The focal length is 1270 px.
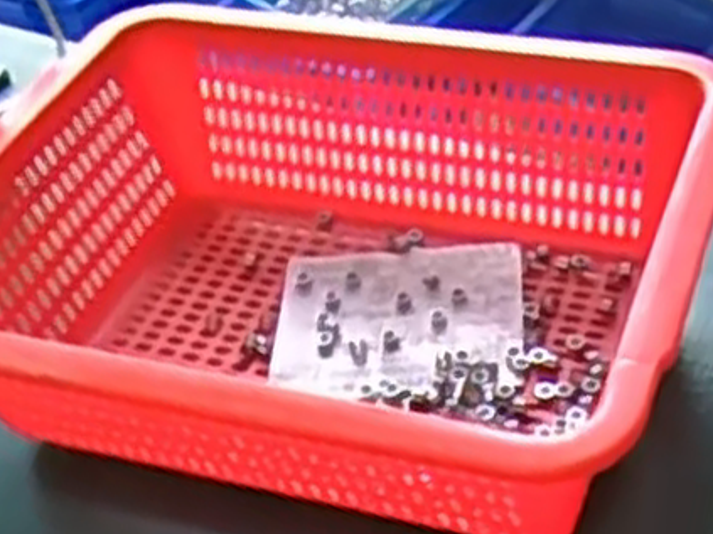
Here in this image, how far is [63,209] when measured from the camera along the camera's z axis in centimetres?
62.6

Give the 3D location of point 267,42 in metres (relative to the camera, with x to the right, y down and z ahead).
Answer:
(-0.041, -0.105, 0.602)

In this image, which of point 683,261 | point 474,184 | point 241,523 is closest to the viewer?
point 683,261

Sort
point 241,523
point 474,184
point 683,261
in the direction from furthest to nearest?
1. point 474,184
2. point 241,523
3. point 683,261

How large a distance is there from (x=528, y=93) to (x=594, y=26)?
1.387 metres

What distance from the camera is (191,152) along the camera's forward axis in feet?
2.125

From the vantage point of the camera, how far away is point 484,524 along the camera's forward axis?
1.490ft

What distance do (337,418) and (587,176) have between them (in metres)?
0.215

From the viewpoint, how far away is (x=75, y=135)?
2.024ft

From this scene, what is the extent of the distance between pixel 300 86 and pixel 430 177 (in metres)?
0.075

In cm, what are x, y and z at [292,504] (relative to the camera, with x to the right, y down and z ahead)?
(-2.4, 9.0, 49.2)

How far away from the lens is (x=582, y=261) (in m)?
0.566

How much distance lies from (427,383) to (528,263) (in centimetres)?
8.3

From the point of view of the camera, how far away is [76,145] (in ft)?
2.029

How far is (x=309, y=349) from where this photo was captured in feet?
1.841

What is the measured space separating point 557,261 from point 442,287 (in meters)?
0.053

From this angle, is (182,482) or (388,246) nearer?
(182,482)

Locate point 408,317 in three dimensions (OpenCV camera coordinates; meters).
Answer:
(0.023, 0.022, 0.561)

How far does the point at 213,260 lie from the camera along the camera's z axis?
620mm

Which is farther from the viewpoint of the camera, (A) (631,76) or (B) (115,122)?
(B) (115,122)

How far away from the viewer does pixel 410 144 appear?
0.592m

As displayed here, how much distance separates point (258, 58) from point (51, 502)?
22.4 centimetres

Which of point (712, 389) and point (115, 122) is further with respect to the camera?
point (115, 122)
